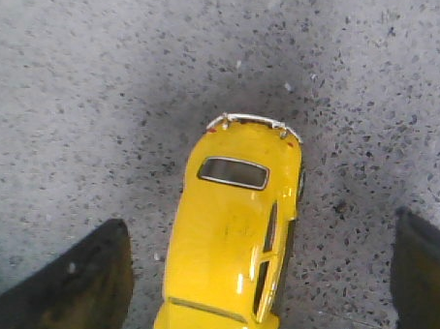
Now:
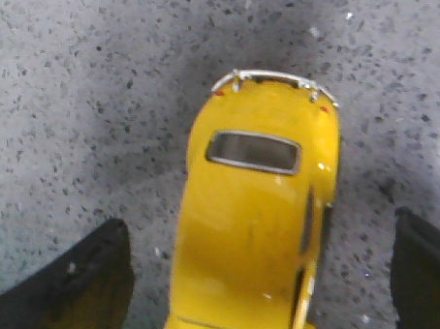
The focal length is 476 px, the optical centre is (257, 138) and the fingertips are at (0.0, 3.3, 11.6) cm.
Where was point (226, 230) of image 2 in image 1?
[208, 231]
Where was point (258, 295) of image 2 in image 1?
[230, 281]
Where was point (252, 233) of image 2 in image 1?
[228, 233]
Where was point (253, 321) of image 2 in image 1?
[226, 302]
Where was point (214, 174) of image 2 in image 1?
[203, 189]
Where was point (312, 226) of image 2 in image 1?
[276, 231]
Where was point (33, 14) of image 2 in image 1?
[73, 67]
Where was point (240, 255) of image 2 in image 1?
[218, 250]
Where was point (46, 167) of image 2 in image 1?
[72, 186]
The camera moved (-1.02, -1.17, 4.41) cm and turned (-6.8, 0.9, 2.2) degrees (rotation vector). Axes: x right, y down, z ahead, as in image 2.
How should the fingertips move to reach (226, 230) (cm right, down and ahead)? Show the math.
Same point in image 1: (208, 231)
Lens distortion: small
With the camera's turn undone = (208, 231) rotated by (6.8, -0.9, -2.2) degrees = (204, 175)
Disparity in y = 175 - 230 = -55 px
Pixels from centre = 175 - 138 = 37 px
Depth = (focal length · move down - pixels from centre · move ahead) / disparity = (476 · (-1.17) - 37 · 4.41) / (-55) = (-556.92 - 163.17) / (-55) = -720.09 / (-55) = 13.1 cm
Right of the camera = (x - centre x) · depth / focal length = (226 - 257) · 13.1 / 476 = -0.9 cm
Down from the camera = (y - centre y) · depth / focal length = (230 - 138) · 13.1 / 476 = 2.5 cm
From the fingertips = (right, down, depth) - fingertips = (-0.9, 2.5, 13.1) - (0.0, 3.3, 11.6) = (-0.9, -0.8, 1.5) cm
Between the fingers? no
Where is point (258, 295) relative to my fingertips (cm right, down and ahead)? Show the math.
Same point in image 1: (230, 281)
Lens distortion: small
With the camera's turn undone = (230, 281) rotated by (6.8, -0.9, -2.2) degrees = (228, 222)
Disparity in y = 222 - 295 = -73 px
Pixels from centre = 222 - 138 = 84 px
Depth = (focal length · move down - pixels from centre · move ahead) / disparity = (476 · (-1.17) - 84 · 4.41) / (-73) = (-556.92 - 370.44) / (-73) = -927.36 / (-73) = 12.7 cm
Right of the camera = (x - centre x) · depth / focal length = (258 - 257) · 12.7 / 476 = 0.0 cm
Down from the camera = (y - centre y) · depth / focal length = (295 - 138) · 12.7 / 476 = 4.2 cm
From the fingertips = (right, down, depth) - fingertips = (0.0, 4.2, 12.7) - (0.0, 3.3, 11.6) = (0.0, 0.9, 1.1) cm
Between the fingers? maybe
